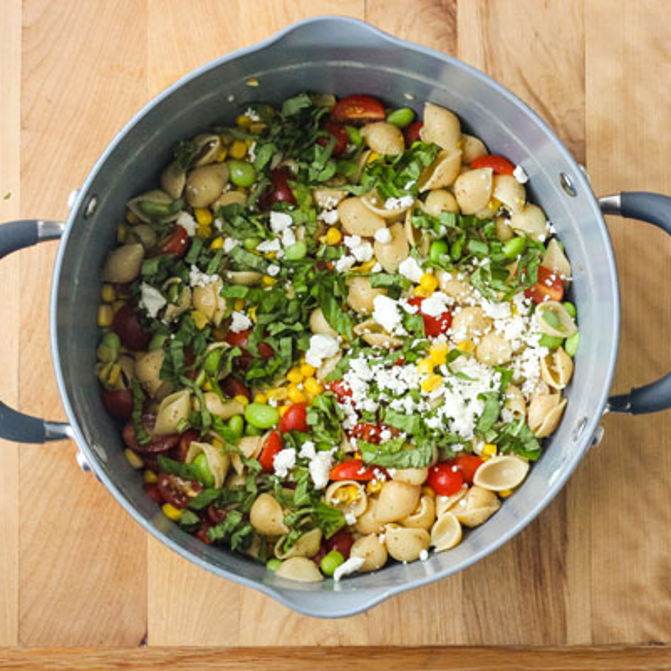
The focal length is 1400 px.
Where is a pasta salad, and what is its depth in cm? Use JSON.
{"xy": [334, 332], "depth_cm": 70.8}
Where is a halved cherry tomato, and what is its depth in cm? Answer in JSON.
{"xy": [356, 470], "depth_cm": 69.5}
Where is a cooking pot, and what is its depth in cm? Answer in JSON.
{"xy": [393, 84], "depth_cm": 68.8}
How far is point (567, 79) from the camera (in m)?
0.717
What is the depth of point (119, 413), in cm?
69.3
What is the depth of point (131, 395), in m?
0.693
